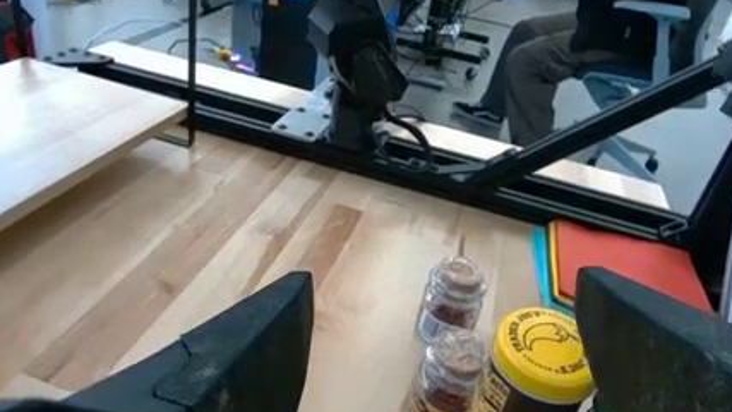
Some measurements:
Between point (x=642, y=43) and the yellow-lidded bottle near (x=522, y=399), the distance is 2.07 meters.
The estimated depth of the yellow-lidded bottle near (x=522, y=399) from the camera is 0.25 meters.
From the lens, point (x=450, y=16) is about 3.40 meters away.
